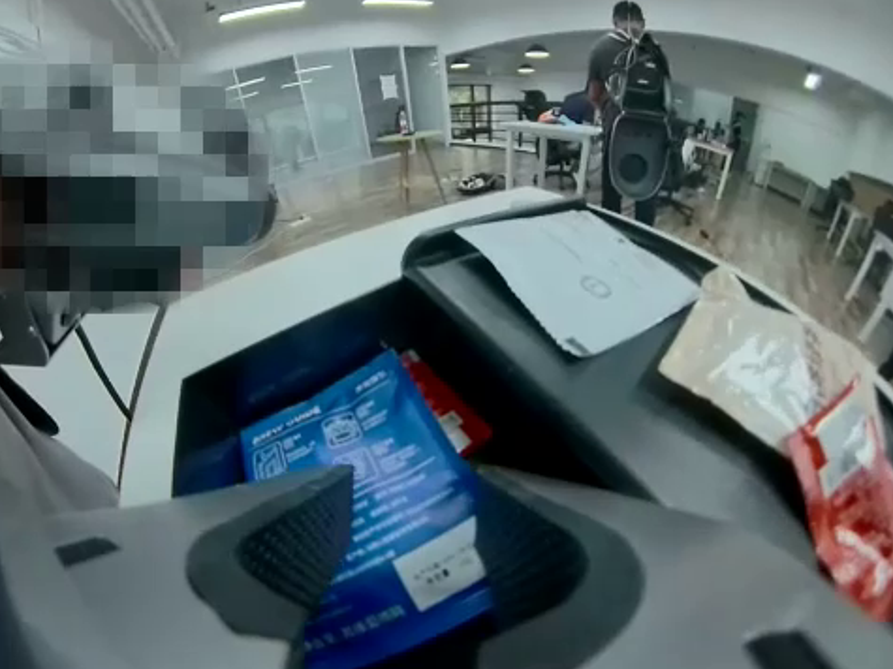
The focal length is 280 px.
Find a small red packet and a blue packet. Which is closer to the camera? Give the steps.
Small red packet: at (457, 420), depth ≈ 11.9 cm
Blue packet: at (407, 493), depth ≈ 9.8 cm
Compare the depths: 9.8 < 11.9
Answer: blue packet
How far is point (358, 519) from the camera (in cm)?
10.4
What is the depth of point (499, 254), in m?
0.113
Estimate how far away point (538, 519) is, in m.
0.068
